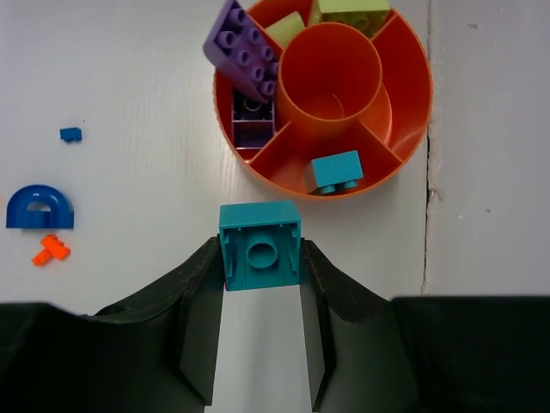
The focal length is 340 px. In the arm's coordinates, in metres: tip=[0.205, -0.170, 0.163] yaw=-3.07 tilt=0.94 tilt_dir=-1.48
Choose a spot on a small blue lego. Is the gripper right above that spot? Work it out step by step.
Small blue lego: at (259, 232)
Spot straight below the gripper: (263, 248)
Offset right in the picture ≈ -0.001 m
Offset up in the picture ≈ 0.007 m
Picture right, in the arm's axes = (cos(yaw), sin(yaw)) = (cos(-3.07), sin(-3.07)) = (-0.997, -0.072)
Picture up, in the arm's axes = (-sin(yaw), cos(yaw)) = (0.072, -0.997)
Move = offset right * picture right + offset up * picture up = -0.001 * (-0.997, -0.072) + 0.007 * (0.072, -0.997) = (0.002, -0.007) m
New position = tip + move = (0.205, -0.170) + (0.002, -0.007) = (0.207, -0.177) m
Length of the move = sqrt(0.002^2 + (-0.007)^2) = 0.007 m
Lined up (within 0.02 m)? 0.007 < 0.02, so yes
